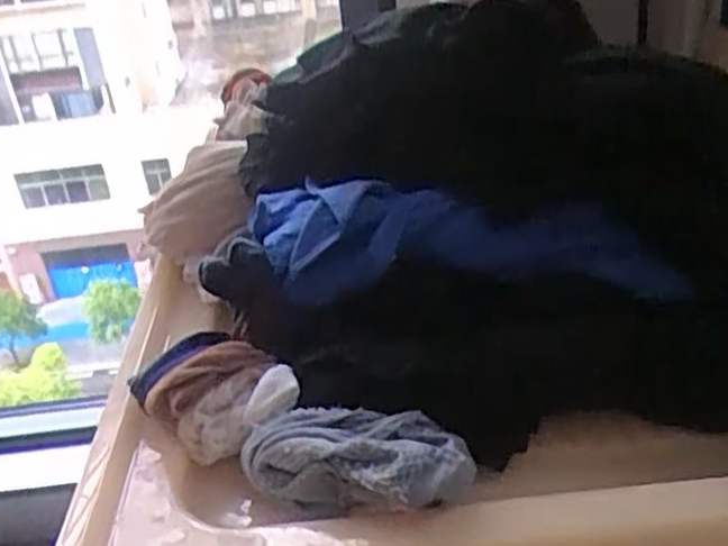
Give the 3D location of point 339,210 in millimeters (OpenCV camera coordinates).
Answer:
(-15, -39, 521)

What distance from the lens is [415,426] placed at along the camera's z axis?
448 millimetres

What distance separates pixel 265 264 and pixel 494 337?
5.77 inches

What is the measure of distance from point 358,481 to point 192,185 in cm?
26.8

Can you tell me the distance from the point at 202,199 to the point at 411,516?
274 mm

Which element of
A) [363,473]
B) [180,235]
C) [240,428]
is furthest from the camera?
[180,235]

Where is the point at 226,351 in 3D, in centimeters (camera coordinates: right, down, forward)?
(-8.0, 4.5, 48.6)

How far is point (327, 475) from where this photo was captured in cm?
43.1

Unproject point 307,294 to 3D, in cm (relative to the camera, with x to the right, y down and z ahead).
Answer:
(-3.5, 1.4, 51.6)

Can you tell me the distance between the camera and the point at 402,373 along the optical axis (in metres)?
0.484

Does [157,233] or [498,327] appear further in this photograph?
[157,233]

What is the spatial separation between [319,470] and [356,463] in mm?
22

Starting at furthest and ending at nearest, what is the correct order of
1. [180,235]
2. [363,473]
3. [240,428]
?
[180,235] → [240,428] → [363,473]

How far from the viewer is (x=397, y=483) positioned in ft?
1.351

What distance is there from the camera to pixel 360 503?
43.1 centimetres

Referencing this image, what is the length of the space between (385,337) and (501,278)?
0.082 m

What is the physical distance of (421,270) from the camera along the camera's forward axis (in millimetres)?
516

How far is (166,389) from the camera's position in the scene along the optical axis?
0.465 meters

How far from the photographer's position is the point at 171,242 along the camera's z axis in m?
0.628

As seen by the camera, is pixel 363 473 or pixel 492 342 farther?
pixel 492 342

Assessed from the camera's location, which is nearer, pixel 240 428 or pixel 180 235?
pixel 240 428

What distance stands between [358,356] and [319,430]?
0.062 m

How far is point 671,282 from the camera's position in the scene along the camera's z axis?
500 mm
